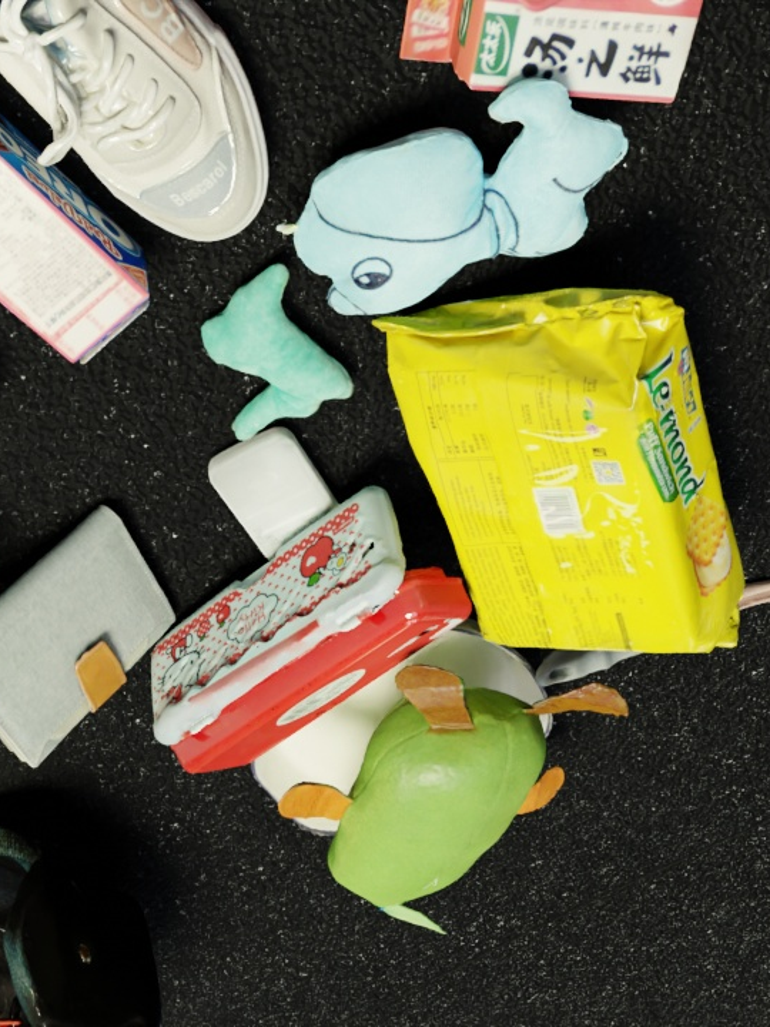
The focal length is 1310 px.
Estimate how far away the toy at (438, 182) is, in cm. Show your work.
Opposite edges: (307, 268), (622, 129)
Actual span ≈ 17.0 cm
Apparent span = √((622 − 307)² + (268 − 129)²) = 344 px
Depth = focal length × actual span / apparent span = 1310 × 17.0 / 344 = 64.7 cm
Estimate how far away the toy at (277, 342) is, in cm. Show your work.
Opposite edges: (244, 284), (305, 418)
Actual span ≈ 8.0 cm
Apparent span = √((305 − 244)² + (418 − 284)²) = 147 px
Depth = focal length × actual span / apparent span = 1310 × 8.0 / 147 = 71.3 cm
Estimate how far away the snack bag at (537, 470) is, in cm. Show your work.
Opposite edges: (522, 294), (607, 652)
Actual span ≈ 20.2 cm
Apparent span = √((607 − 522)² + (652 − 294)²) = 368 px
Depth = focal length × actual span / apparent span = 1310 × 20.2 / 368 = 71.9 cm
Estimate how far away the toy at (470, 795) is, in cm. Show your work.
Opposite edges: (600, 684), (401, 921)
Actual span ≈ 19.8 cm
Apparent span = √((600 − 401)² + (921 − 684)²) = 309 px
Depth = focal length × actual span / apparent span = 1310 × 19.8 / 309 = 83.9 cm
